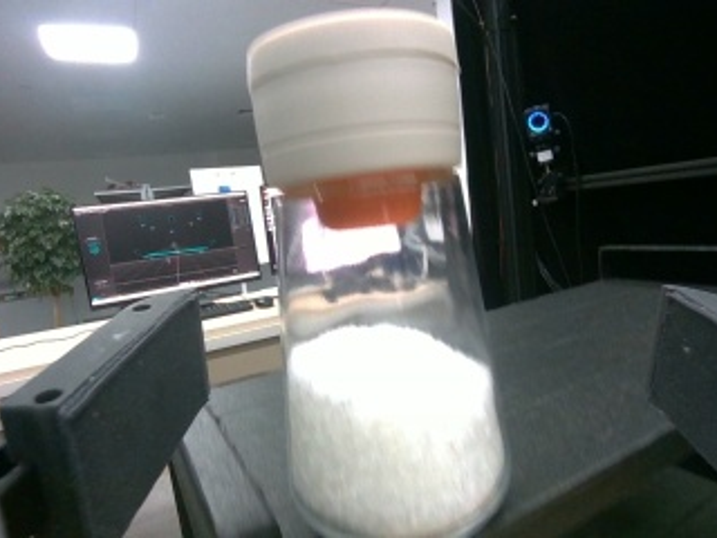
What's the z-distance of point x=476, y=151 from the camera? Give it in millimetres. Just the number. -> 1328
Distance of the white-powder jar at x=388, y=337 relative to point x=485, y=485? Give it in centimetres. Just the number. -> 5
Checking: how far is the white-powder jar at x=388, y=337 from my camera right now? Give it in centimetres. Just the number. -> 12
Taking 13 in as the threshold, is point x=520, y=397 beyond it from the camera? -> no
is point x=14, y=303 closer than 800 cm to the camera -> yes
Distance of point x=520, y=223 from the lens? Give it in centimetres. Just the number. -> 132
